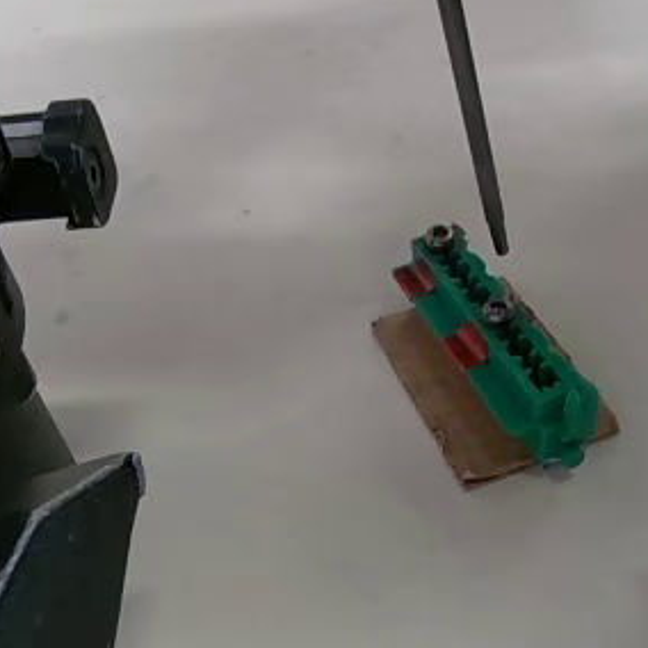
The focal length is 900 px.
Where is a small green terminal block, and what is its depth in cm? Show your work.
Location: (528, 382)
Edge pixels: (468, 375), (532, 321)
Size in pixels = sqrt((532 - 468)^2 + (375 - 321)^2) = 84 px
Real size: about 1.4 cm
Depth = focal length * real size / size in pixels = 900 * 1.4 / 84 = 15.0 cm
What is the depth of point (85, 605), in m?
0.084
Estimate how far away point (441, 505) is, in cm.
14.0
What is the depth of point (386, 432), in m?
0.151
